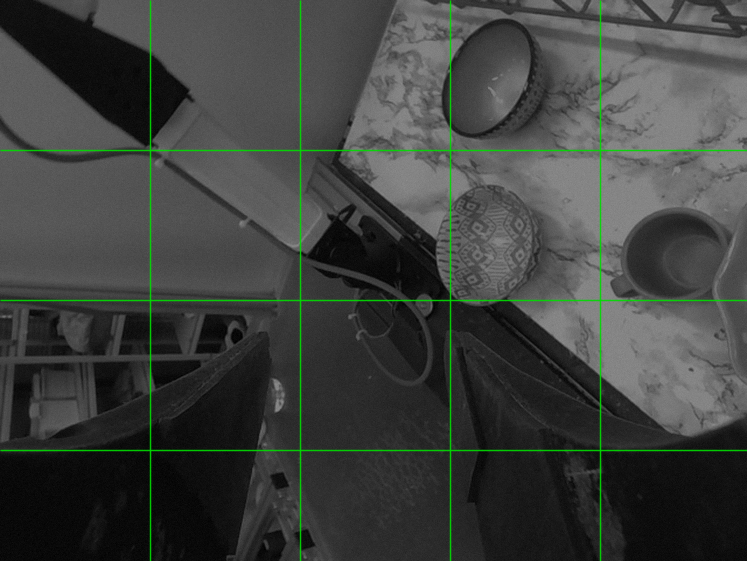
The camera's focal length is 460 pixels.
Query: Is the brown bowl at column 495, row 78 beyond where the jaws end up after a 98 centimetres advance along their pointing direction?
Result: No
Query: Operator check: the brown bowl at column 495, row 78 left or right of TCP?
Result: Right
